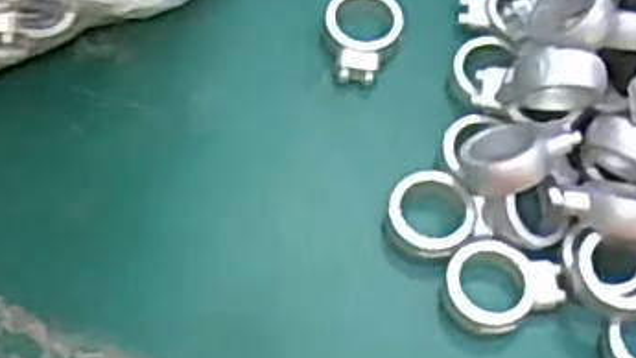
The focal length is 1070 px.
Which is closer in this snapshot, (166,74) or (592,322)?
(592,322)

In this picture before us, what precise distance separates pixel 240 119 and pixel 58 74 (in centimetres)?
6.0

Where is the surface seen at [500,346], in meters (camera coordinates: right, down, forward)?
(0.052, 0.047, 0.306)

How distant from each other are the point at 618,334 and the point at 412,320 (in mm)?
58

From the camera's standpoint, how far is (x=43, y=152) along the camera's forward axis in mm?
330

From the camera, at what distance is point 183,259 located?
0.314 meters

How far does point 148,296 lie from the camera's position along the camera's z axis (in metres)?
0.307

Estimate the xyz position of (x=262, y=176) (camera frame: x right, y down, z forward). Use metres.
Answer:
(-0.017, -0.001, 0.328)

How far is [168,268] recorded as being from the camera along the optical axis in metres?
0.312

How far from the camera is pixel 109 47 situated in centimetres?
34.6

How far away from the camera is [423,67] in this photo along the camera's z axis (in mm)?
348

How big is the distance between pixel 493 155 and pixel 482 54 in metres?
0.049

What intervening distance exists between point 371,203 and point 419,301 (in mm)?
33

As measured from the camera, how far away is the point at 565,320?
12.23 inches

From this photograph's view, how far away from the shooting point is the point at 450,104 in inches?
13.55

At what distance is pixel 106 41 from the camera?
34.7cm

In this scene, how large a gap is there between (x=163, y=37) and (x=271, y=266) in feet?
0.285

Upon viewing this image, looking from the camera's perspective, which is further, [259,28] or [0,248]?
[259,28]

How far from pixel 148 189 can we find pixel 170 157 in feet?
0.040

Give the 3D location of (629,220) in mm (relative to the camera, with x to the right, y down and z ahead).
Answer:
(88, 12, 300)
